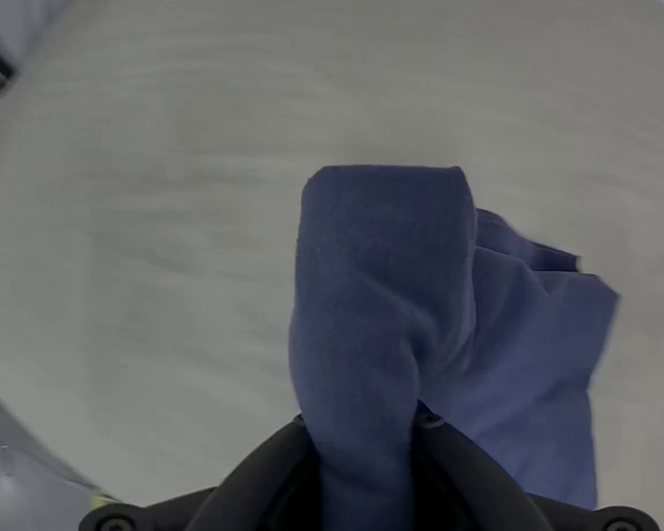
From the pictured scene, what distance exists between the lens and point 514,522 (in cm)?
4.3

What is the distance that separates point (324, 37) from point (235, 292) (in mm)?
264

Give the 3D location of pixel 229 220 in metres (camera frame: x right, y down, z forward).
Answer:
(-0.075, -0.032, 0.232)

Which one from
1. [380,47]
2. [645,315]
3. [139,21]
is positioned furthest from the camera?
[139,21]

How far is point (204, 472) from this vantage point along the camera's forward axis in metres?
0.183

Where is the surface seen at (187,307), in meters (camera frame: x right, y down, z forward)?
(-0.101, 0.029, 0.216)

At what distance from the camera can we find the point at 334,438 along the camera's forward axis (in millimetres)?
86

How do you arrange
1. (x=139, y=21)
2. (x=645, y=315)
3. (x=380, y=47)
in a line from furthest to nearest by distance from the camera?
(x=139, y=21)
(x=380, y=47)
(x=645, y=315)

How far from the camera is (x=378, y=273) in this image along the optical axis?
0.099 meters

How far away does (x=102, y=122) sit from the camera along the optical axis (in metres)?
0.284

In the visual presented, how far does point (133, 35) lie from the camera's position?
0.332m

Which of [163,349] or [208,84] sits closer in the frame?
[163,349]

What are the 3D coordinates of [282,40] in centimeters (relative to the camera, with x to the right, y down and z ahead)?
(-5.8, -23.1, 28.7)

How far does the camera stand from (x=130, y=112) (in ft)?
0.918

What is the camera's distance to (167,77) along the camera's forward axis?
0.948 ft

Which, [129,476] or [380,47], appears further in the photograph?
[380,47]

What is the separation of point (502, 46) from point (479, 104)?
112 mm

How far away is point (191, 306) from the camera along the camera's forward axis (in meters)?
0.216

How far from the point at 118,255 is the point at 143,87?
195 mm

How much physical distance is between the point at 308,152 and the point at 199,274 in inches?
4.74

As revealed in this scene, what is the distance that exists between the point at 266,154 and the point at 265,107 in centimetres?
5.2

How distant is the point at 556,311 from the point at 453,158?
0.136 metres

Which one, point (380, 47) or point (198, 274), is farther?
point (380, 47)
